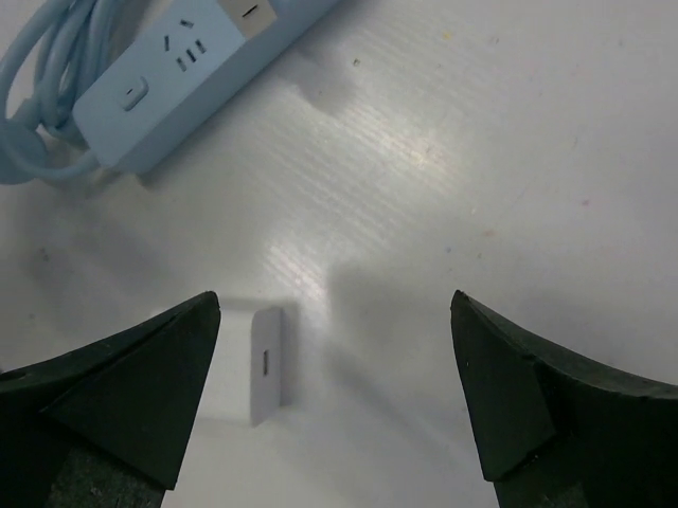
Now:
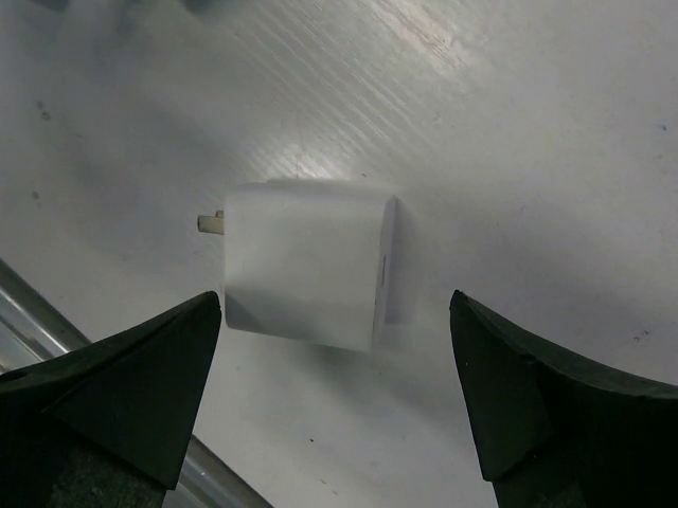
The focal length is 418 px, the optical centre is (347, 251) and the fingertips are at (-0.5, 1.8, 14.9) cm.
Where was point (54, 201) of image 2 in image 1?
[46, 321]
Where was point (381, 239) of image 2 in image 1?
[255, 339]
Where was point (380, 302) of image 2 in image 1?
[264, 388]
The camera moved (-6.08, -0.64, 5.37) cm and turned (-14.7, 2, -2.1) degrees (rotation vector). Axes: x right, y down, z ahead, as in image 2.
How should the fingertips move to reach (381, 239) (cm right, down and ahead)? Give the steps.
In image 1: (255, 339)
Lens distortion: small
Corrected for the turn = (255, 339) rotated by (14.7, -2, 2.1) degrees = (240, 227)
Shift in x = 240 - 381 = -141 px
Pixels from centre = 240 - 347 = -107 px
Depth = (focal length * move right - pixels from centre * move ahead) / shift = (418 * (-6.08) - (-107) * 5.37) / (-141) = (-2541.44 - (-574.59)) / (-141) = -1966.85 / (-141) = 13.9 cm
Right of the camera = (x - centre x) * depth / focal length = (381 - 347) * 13.9 / 418 = 1.1 cm
Down from the camera = (y - centre y) * depth / focal length = (239 - 251) * 13.9 / 418 = -0.4 cm
From the fingertips = (right, down, depth) - fingertips = (1.1, -0.4, 13.9) - (-0.5, 1.8, 14.9) = (1.6, -2.2, -1.0) cm
Between the fingers? no
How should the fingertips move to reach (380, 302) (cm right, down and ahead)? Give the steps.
In image 1: (264, 388)
Lens distortion: small
Corrected for the turn = (264, 388) rotated by (14.7, -2, 2.1) degrees = (250, 274)
Shift in x = 250 - 380 = -130 px
Pixels from centre = 250 - 347 = -97 px
Depth = (focal length * move right - pixels from centre * move ahead) / shift = (418 * (-6.08) - (-97) * 5.37) / (-130) = (-2541.44 - (-520.89)) / (-130) = -2020.55 / (-130) = 15.5 cm
Right of the camera = (x - centre x) * depth / focal length = (380 - 347) * 15.5 / 418 = 1.2 cm
Down from the camera = (y - centre y) * depth / focal length = (302 - 251) * 15.5 / 418 = 1.9 cm
From the fingertips = (right, down, depth) - fingertips = (1.2, 1.9, 15.5) - (-0.5, 1.8, 14.9) = (1.7, 0.1, 0.6) cm
Between the fingers? yes
